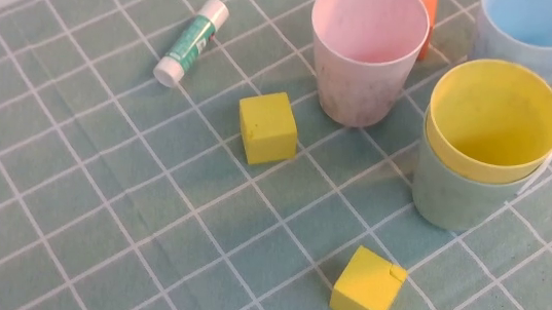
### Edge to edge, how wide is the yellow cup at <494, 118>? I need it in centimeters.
Best guess: 7.8 cm.

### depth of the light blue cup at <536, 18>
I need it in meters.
It's 0.461 m away.

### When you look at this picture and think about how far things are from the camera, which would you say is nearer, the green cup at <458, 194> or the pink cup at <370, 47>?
The closer one is the green cup.

